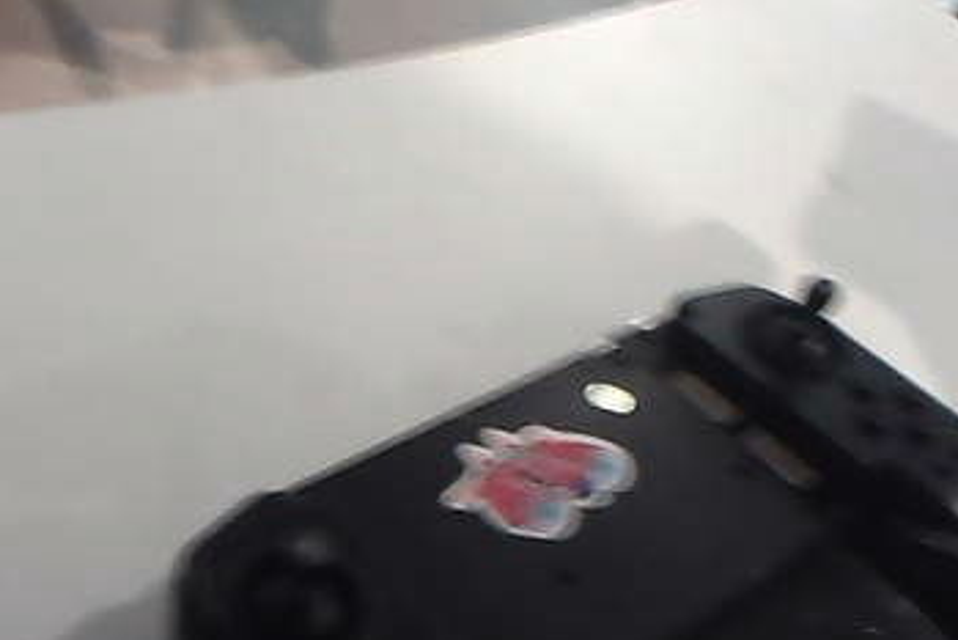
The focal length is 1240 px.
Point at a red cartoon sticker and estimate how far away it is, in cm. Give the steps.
Position in the image: (528, 479)
Endpoints: (463, 467), (614, 497)
Apparent size = √((614 − 463)² + (497 − 467)²) = 154 px
Physical size ≈ 4.1 cm
Distance = focal length × physical size ÷ apparent size = 1240 × 4.1 ÷ 154 = 33.0 cm
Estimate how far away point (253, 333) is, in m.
0.37
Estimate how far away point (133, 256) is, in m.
0.38
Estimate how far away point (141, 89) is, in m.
1.41
